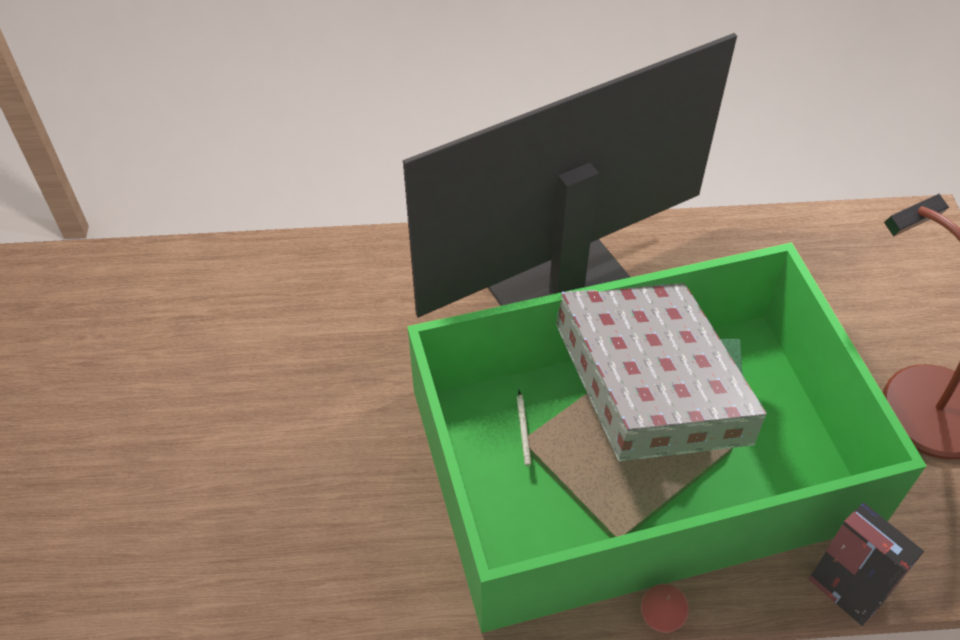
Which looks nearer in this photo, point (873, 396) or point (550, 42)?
point (873, 396)

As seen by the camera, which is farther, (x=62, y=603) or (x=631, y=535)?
(x=62, y=603)

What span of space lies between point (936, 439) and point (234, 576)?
1042 millimetres

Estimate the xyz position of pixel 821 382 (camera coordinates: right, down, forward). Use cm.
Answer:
(51.2, 9.4, 155.9)

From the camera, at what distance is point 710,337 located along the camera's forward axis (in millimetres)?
1468

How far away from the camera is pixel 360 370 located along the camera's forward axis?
1.649 m

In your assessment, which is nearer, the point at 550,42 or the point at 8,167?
the point at 8,167

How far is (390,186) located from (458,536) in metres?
1.514

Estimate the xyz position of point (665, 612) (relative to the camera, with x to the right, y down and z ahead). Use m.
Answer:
(0.241, 0.381, 1.353)

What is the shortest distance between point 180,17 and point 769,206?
2.100 m

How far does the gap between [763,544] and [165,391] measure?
923 millimetres

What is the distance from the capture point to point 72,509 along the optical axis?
4.933ft

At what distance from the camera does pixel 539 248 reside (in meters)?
1.631

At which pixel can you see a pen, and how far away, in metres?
[523, 429], 1.548 metres

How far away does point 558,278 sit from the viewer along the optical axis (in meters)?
1.672

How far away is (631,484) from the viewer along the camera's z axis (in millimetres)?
1500

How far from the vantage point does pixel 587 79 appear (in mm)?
3024

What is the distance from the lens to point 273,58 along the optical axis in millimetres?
3084
